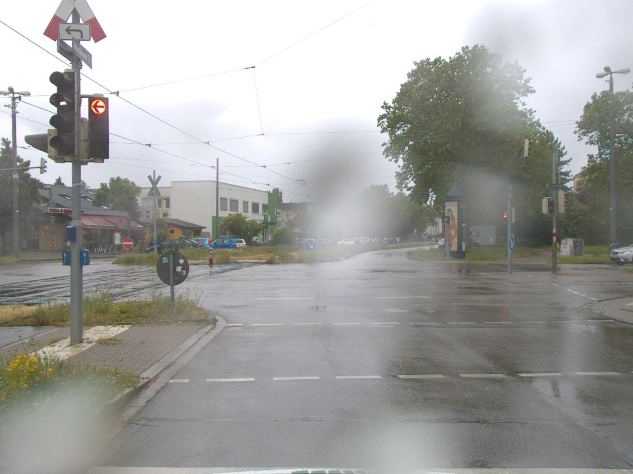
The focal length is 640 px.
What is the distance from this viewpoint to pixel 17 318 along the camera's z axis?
1126 cm

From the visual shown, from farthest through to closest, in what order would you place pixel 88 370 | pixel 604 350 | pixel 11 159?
pixel 11 159, pixel 604 350, pixel 88 370

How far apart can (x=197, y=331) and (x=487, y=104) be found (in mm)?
42025

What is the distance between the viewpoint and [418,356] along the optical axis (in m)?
8.11

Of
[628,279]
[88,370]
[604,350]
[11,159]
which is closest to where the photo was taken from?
[88,370]

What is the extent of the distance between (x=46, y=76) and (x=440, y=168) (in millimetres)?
42999

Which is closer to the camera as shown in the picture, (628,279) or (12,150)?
(628,279)

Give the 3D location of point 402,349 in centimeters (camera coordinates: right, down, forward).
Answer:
(115, 144, 860)

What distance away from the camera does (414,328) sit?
10649 millimetres

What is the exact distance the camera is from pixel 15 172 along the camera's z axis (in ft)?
137

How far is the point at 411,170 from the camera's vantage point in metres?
55.3

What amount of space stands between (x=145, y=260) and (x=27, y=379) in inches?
1207

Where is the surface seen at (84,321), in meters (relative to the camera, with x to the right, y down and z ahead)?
(-3.79, 1.32, 10.39)

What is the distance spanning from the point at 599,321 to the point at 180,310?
7.59 m

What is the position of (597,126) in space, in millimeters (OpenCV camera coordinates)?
(17988, -6731, 41047)

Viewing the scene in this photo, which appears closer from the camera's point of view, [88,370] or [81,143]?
[88,370]

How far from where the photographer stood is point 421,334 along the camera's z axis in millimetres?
9903

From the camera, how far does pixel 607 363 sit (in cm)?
779

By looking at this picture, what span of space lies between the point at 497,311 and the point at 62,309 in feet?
27.7

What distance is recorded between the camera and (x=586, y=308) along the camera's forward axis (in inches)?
547

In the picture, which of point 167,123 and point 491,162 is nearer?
point 167,123

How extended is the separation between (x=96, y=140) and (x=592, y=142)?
38.5 m

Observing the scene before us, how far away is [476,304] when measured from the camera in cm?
1422
